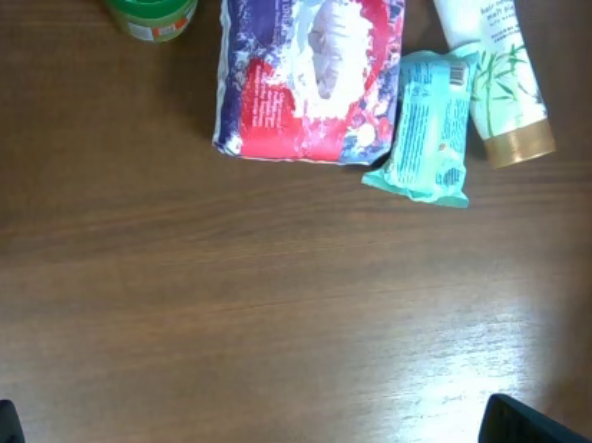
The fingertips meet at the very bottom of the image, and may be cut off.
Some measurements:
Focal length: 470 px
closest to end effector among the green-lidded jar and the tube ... green-lidded jar
